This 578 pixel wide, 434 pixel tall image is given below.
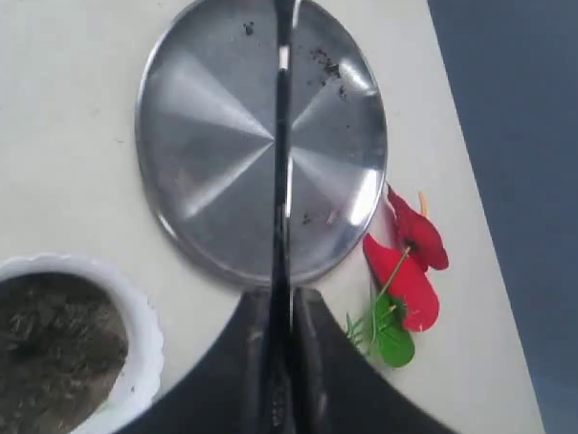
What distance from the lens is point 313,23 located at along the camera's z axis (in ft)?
1.357

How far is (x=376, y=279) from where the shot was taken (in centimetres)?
48.1

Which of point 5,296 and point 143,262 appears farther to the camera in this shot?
point 143,262

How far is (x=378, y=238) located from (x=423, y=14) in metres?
0.246

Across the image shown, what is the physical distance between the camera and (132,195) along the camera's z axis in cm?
33.4

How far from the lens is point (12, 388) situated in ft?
0.813

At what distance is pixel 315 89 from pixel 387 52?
106mm

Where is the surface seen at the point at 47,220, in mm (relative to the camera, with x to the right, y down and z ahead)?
(-155, 2, 304)

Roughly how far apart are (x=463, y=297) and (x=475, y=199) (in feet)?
0.387

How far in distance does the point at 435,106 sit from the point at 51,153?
0.394 meters

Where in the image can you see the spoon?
(282,131)

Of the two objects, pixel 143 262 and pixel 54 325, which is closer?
pixel 54 325

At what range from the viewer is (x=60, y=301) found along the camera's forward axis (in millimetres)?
251

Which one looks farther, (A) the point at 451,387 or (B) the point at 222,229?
(A) the point at 451,387

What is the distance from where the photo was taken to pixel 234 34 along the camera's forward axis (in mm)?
375

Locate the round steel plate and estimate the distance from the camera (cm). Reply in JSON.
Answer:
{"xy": [210, 102], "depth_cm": 36.7}

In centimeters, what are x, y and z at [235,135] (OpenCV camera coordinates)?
(-4.3, -6.6, 38.2)

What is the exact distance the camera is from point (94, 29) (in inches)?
12.36

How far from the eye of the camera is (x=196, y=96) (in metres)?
0.360
